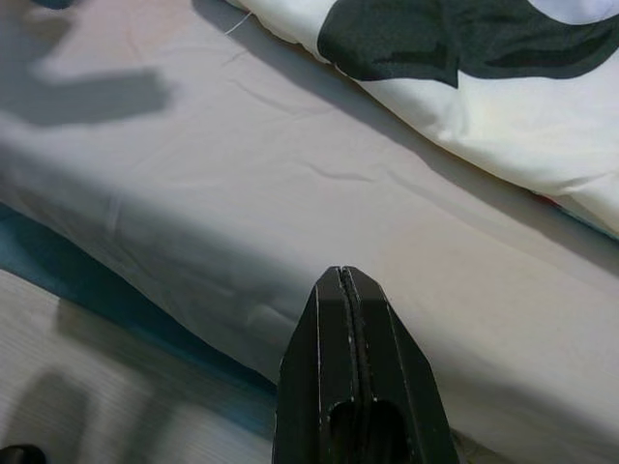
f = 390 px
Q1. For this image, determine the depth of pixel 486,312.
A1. about 15.8 centimetres

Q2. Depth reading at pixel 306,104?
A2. about 19.4 centimetres

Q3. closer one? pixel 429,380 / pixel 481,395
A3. pixel 429,380

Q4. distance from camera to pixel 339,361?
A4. about 7.0 centimetres

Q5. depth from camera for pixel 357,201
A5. about 17.5 centimetres

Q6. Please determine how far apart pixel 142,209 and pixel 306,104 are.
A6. about 9.3 centimetres

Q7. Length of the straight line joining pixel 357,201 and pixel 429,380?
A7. about 11.1 centimetres

